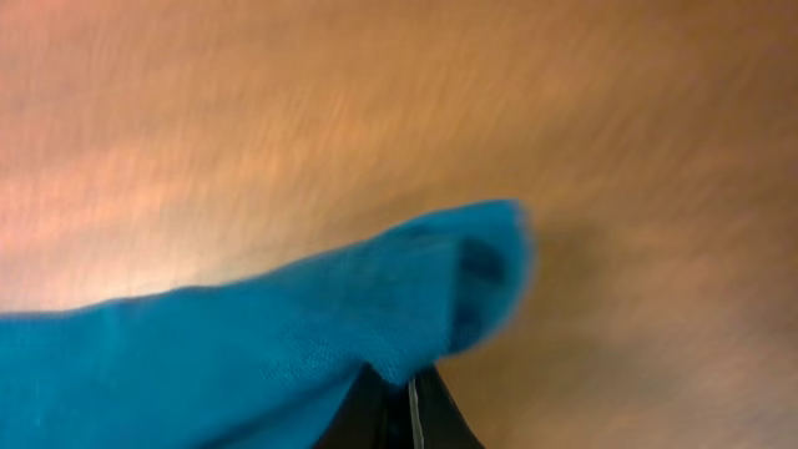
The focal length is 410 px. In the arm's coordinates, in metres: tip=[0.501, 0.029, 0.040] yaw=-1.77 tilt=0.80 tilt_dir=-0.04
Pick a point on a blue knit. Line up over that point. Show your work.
Blue knit: pixel (187, 367)
Where the gripper would land: (419, 373)
Offset right in the picture ≈ -0.090 m
Offset up in the picture ≈ 0.002 m
Picture right, in the arm's axes = (cos(yaw), sin(yaw)) = (cos(-1.77), sin(-1.77)) = (-0.198, -0.980)
Picture up, in the arm's axes = (-sin(yaw), cos(yaw)) = (0.980, -0.198)
Move = offset right × picture right + offset up × picture up = -0.090 × (-0.198, -0.980) + 0.002 × (0.980, -0.198) = (0.020, 0.088) m
Target = tip + move = (0.501, 0.029) + (0.020, 0.088) = (0.521, 0.117) m
Length of the move = √(0.020² + 0.088²) = 0.090 m
Already lined up (within 0.02 m)? 0.090 ≥ 0.02, so no
